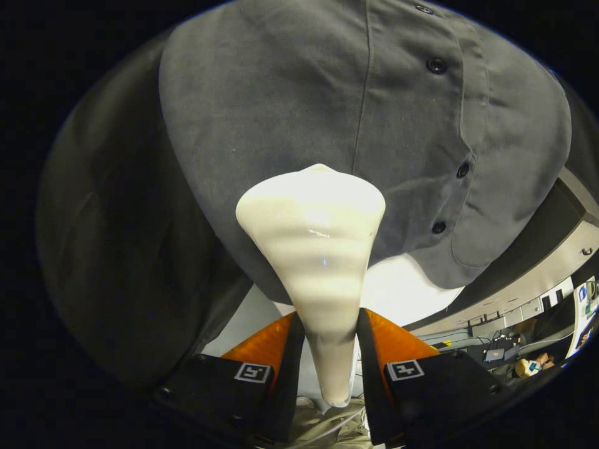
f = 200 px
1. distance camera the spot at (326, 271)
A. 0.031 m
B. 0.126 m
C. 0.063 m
B
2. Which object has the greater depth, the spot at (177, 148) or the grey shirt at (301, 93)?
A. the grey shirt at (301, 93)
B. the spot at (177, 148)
B
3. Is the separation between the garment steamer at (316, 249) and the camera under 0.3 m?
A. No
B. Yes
B
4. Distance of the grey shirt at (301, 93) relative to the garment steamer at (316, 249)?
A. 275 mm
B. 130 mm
B
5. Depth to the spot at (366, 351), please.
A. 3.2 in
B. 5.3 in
A
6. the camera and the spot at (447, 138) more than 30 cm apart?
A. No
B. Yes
A
